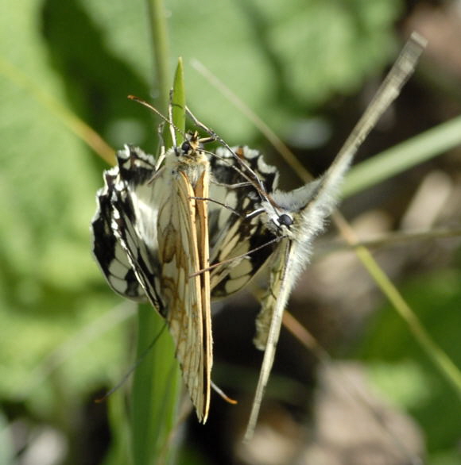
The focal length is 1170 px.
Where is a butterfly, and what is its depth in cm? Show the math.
Location: (311, 217)
Edges: (245, 439), (413, 32)
Span in the image = sqrt((413 - 245)**2 + (439 - 32)**2) = 440 px
Actual span ~ 4.8 cm
Distance from the camera = focal length * actual span / span in the image = 1170 * 4.8 / 440 = 12.8 cm
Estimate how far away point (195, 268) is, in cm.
11.7
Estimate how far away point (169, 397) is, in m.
0.131
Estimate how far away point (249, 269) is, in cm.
13.3
